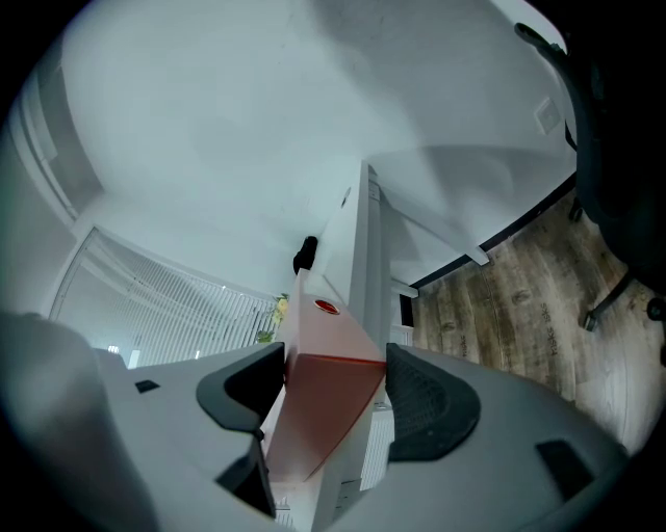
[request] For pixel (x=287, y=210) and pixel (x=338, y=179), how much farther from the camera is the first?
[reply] 14.3 cm.
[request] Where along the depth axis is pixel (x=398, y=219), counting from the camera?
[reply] 57.5 cm.
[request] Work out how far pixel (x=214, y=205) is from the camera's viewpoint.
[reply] 62.9 cm.
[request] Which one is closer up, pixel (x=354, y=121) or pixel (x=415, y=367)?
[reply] Pixel (x=415, y=367).
